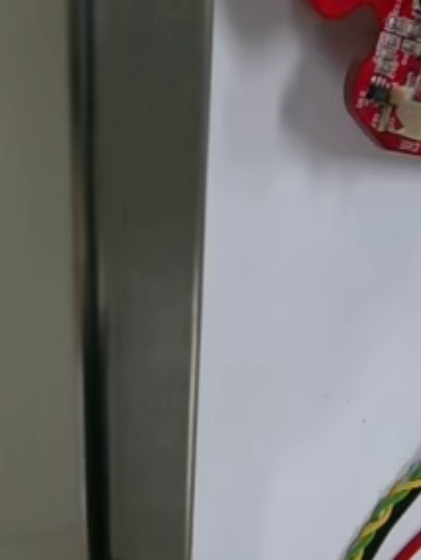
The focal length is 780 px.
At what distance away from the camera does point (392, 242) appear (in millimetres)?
145

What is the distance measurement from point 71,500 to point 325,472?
0.054 m

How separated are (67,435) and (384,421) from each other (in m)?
0.068

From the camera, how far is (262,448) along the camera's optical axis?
0.494 feet

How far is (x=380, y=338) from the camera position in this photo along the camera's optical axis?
153 mm

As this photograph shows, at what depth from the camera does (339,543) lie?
173mm

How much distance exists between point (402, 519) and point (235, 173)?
9.9 cm

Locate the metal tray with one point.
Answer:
(144, 134)

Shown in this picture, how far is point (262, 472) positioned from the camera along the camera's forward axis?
0.502 feet

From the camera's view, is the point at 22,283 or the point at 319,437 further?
the point at 319,437

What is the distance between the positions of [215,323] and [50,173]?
4.0cm

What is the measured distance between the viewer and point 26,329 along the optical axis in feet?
0.390

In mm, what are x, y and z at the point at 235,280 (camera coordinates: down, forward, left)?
(0, 133, -4)

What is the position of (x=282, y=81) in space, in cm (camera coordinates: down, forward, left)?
(-3.1, 12.2, -1.1)

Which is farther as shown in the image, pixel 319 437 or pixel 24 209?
pixel 319 437

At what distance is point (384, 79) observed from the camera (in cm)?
12.4

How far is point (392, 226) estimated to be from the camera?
14.4 centimetres
